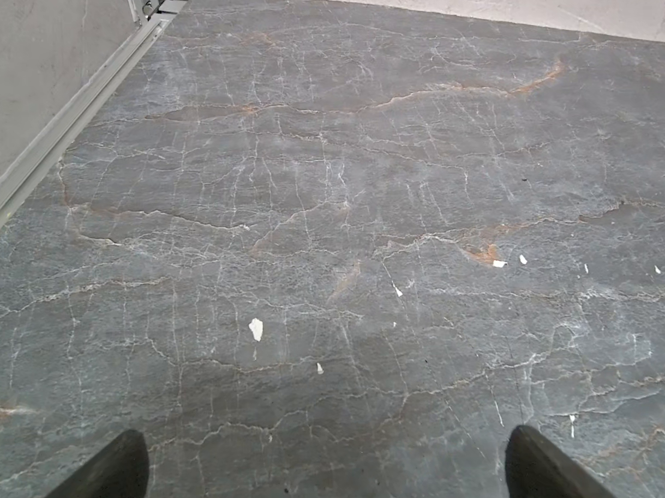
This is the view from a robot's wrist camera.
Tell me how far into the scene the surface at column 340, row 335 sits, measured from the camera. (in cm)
17.1 cm
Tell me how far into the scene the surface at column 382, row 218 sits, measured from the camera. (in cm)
21.2 cm
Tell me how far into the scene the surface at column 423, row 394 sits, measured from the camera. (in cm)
15.9 cm
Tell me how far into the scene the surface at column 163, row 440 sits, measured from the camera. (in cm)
14.4 cm
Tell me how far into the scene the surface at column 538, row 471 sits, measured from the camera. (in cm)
8.3 cm
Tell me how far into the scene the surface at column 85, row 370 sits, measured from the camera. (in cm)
15.7 cm
